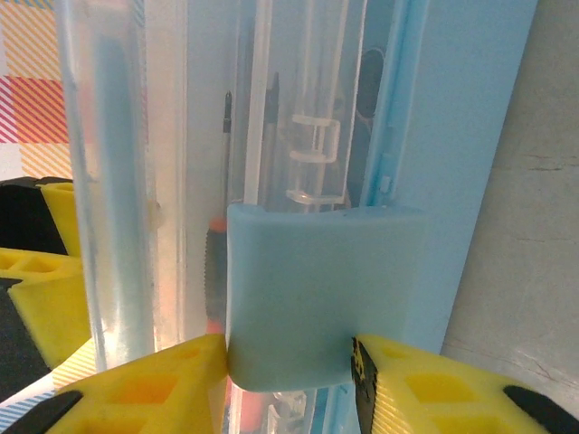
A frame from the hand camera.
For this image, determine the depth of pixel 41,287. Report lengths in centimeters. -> About 11.7 centimeters.
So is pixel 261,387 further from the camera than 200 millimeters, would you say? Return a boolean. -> False
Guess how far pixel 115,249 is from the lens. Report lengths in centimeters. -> Roughly 9.2 centimeters.
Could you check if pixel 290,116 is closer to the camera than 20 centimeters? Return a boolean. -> True
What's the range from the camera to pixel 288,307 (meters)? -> 0.085 meters or so.
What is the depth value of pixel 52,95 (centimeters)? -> It's 49.4 centimeters away.
